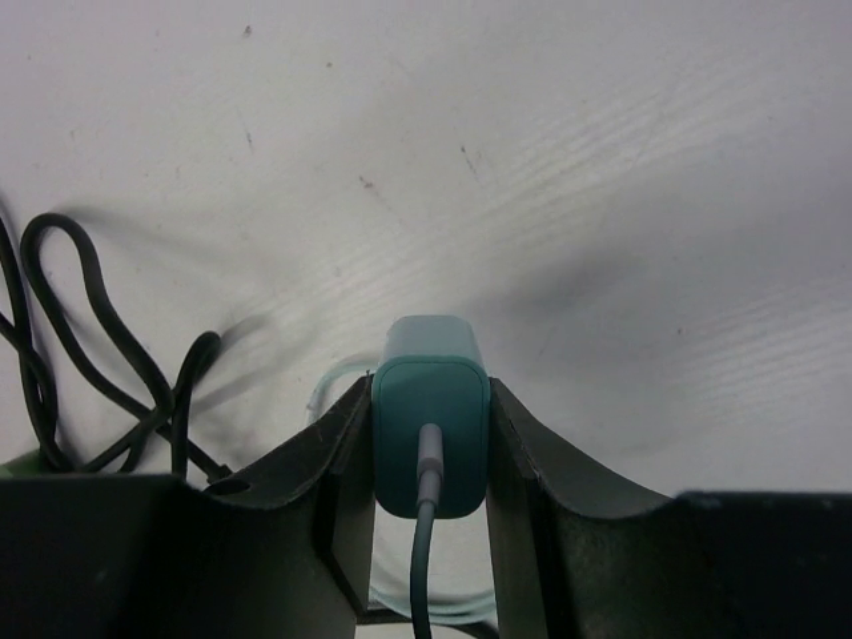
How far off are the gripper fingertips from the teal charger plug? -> 2.9 centimetres
